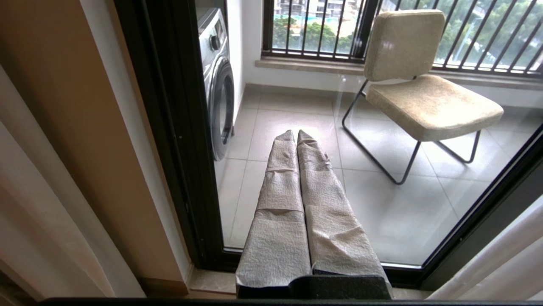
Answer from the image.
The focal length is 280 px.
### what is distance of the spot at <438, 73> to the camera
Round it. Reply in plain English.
That's 209 cm.

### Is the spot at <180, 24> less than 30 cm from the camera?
Nope.

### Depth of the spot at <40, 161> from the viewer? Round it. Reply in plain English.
54 cm from the camera.

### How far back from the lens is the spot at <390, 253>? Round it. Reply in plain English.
Depth: 129 cm.

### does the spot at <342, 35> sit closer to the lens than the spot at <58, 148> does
Nope.

